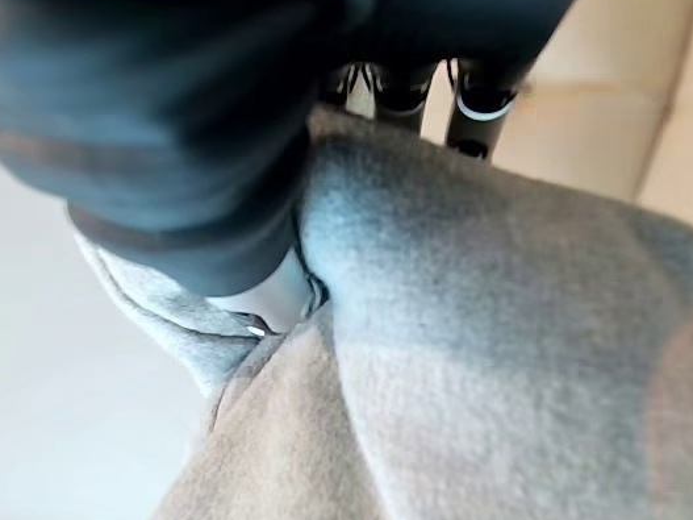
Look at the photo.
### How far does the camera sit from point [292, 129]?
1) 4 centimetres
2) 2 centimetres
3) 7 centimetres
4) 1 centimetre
3) 7 centimetres

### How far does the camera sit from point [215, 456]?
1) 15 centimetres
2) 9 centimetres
2) 9 centimetres

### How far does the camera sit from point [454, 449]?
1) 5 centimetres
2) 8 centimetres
2) 8 centimetres

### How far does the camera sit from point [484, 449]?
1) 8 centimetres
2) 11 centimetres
1) 8 centimetres

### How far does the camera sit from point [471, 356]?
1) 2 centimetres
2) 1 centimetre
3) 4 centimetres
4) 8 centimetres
4) 8 centimetres

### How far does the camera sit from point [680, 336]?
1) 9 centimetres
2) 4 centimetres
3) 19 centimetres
1) 9 centimetres

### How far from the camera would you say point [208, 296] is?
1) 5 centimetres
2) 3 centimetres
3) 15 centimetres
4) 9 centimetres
4) 9 centimetres

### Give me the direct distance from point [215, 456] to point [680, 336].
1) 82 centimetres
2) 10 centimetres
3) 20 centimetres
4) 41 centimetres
2) 10 centimetres

